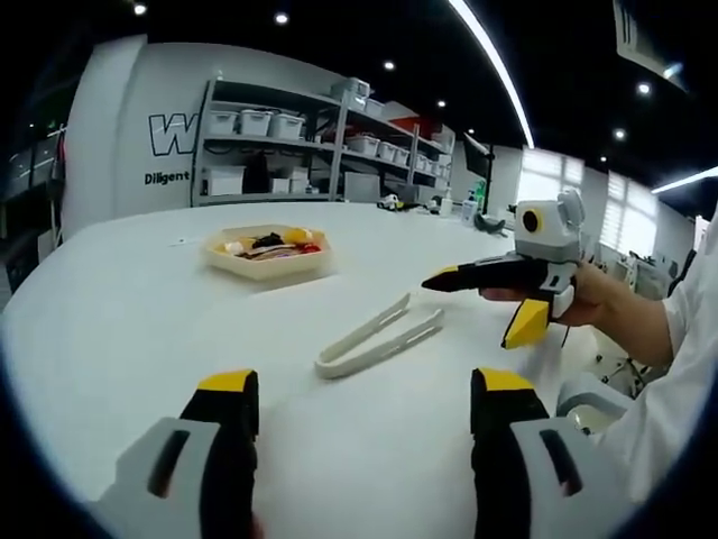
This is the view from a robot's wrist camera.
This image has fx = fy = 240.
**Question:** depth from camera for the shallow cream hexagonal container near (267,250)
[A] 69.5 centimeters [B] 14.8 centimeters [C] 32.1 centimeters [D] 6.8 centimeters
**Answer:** C

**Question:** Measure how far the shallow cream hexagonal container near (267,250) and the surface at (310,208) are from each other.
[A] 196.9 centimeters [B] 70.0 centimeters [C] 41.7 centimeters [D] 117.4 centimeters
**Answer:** B

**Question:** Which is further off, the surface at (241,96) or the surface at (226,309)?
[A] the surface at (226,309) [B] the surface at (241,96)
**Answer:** B

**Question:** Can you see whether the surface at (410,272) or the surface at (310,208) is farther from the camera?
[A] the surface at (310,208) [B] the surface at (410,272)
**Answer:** A

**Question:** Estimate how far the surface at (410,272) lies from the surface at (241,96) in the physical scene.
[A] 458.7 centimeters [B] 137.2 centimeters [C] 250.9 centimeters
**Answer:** C

